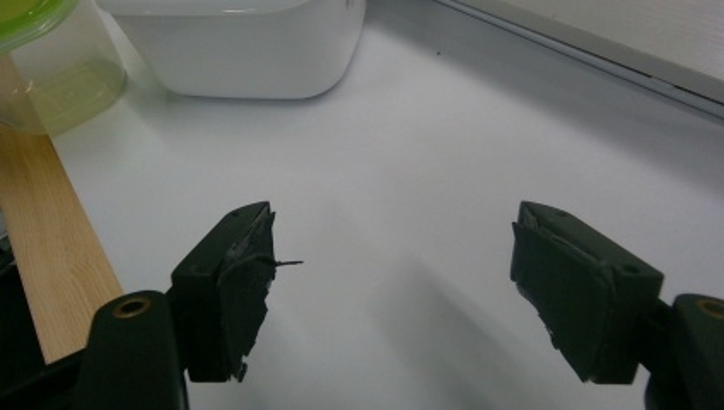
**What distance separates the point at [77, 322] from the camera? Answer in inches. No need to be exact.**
Roughly 7 inches from the viewpoint.

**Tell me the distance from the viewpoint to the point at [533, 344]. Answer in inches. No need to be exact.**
It's roughly 5 inches from the lens.

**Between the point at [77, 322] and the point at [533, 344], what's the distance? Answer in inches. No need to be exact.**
Looks like 8 inches.

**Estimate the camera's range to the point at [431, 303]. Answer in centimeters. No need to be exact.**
The depth is 14 centimeters.

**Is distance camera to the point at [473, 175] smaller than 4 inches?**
No.

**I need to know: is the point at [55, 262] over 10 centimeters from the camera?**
Yes.

